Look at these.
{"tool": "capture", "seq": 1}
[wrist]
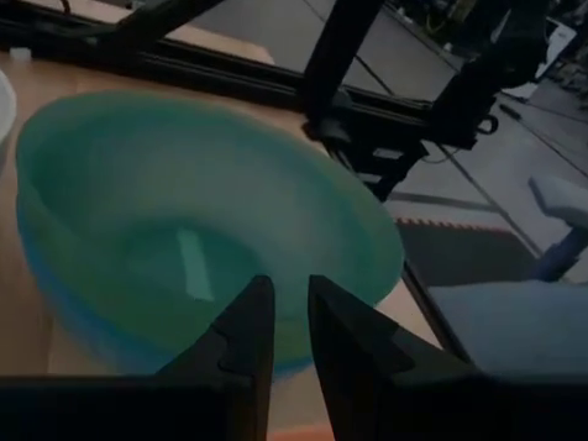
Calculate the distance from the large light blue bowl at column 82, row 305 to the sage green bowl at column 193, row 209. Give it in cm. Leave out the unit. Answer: 12.5
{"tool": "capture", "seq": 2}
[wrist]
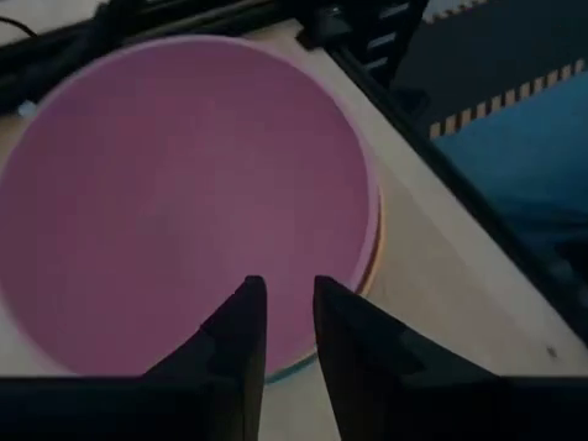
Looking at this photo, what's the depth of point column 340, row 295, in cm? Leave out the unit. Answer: 9.2
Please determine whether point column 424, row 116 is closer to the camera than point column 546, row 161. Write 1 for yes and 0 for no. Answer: 0
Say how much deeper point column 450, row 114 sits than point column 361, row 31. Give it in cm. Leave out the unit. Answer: 84.1
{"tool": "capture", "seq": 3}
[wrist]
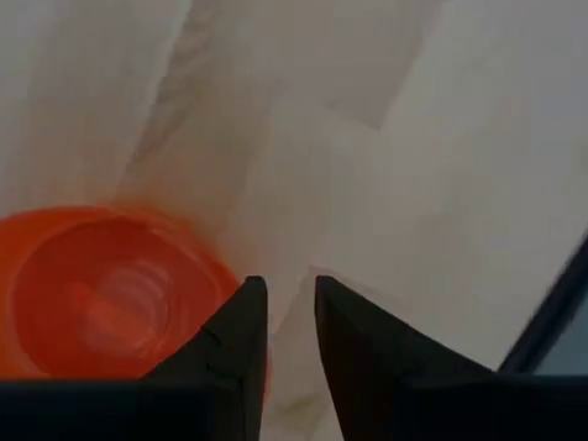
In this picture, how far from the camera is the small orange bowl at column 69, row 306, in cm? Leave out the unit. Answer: 15.6
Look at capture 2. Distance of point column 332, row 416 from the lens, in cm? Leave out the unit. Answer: 25.5
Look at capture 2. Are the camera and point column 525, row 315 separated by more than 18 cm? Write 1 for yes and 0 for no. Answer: 1
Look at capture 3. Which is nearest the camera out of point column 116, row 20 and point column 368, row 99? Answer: point column 116, row 20
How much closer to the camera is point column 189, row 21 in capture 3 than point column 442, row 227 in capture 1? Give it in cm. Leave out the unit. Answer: 178.6
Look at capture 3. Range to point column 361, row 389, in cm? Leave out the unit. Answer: 7.4
